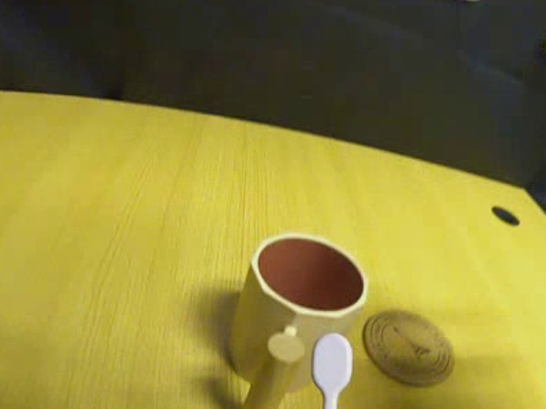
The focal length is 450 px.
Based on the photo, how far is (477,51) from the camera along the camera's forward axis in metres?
0.566

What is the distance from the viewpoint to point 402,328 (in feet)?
1.216

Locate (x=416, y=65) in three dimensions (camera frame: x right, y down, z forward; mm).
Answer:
(197, -234, 588)

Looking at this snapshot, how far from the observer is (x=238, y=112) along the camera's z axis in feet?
2.113

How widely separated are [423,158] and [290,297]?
1.593 feet

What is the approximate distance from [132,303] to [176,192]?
174 millimetres

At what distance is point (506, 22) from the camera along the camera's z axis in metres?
0.528

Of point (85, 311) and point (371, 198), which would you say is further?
point (371, 198)

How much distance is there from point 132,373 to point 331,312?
0.500ft

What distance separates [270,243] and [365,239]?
0.745 ft

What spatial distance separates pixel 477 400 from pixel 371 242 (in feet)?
0.736

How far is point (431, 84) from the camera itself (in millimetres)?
611

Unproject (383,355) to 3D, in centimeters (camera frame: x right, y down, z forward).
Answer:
(9.0, 14.0, 33.5)

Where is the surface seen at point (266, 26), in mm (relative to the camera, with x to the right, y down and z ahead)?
(-16, -268, 546)

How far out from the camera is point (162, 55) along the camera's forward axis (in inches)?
22.42

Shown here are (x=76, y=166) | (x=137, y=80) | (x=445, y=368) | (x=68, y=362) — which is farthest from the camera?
(x=137, y=80)

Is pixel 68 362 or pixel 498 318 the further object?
pixel 498 318

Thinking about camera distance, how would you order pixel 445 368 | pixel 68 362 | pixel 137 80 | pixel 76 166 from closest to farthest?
pixel 68 362
pixel 445 368
pixel 76 166
pixel 137 80

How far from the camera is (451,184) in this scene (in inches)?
26.11

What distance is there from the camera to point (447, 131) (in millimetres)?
665

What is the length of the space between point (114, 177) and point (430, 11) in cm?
46.5

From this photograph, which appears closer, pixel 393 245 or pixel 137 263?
pixel 137 263

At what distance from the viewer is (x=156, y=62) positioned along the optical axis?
1.894 feet
